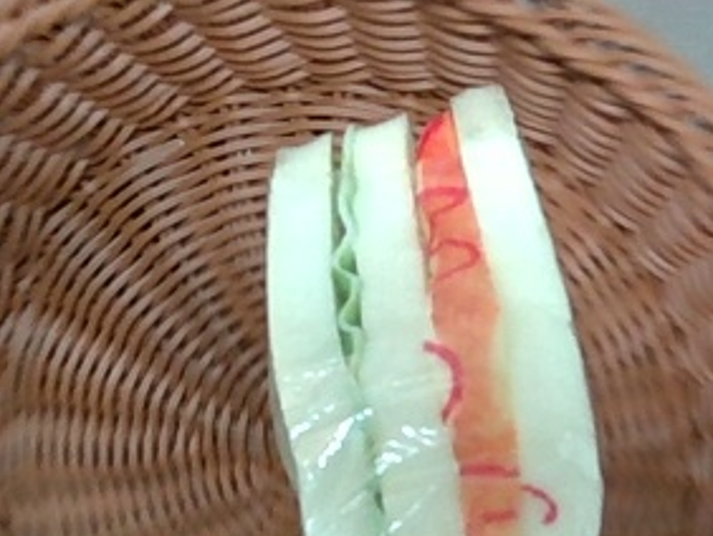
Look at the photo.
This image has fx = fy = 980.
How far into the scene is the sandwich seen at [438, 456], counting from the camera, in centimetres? 14.3
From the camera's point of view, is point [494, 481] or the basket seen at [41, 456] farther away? basket seen at [41, 456]
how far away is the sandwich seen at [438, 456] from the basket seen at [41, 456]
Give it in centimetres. 21.5
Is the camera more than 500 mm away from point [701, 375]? no
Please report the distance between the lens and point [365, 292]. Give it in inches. 6.2
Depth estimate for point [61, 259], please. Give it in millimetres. 320
